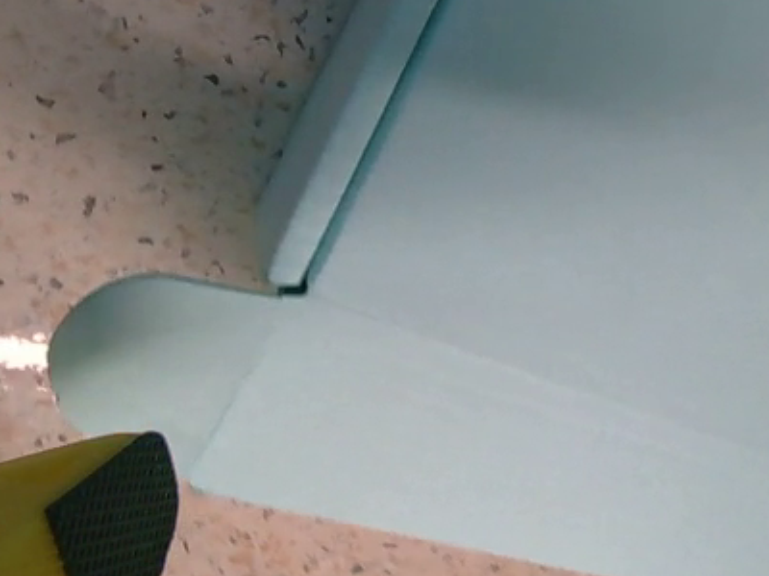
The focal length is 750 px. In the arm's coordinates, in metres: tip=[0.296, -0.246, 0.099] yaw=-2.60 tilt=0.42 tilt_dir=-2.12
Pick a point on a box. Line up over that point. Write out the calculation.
Box: at (637, 221)
Spot straight below the gripper: (401, 327)
Offset right in the picture ≈ 0.047 m
Offset up in the picture ≈ 0.014 m
Picture right, in the arm's axes = (cos(yaw), sin(yaw)) = (cos(-2.60), sin(-2.60)) = (-0.857, -0.516)
Picture up, in the arm's axes = (-sin(yaw), cos(yaw)) = (0.516, -0.857)
Move = offset right × picture right + offset up × picture up = 0.047 × (-0.857, -0.516) + 0.014 × (0.516, -0.857) = (-0.033, -0.036) m
Target = tip + move = (0.296, -0.246) + (-0.033, -0.036) = (0.263, -0.282) m
Distance to move = √((-0.033)² + (-0.036)²) = 0.049 m
Already lined up (within 0.02 m)? 0.049 ≥ 0.02, so no
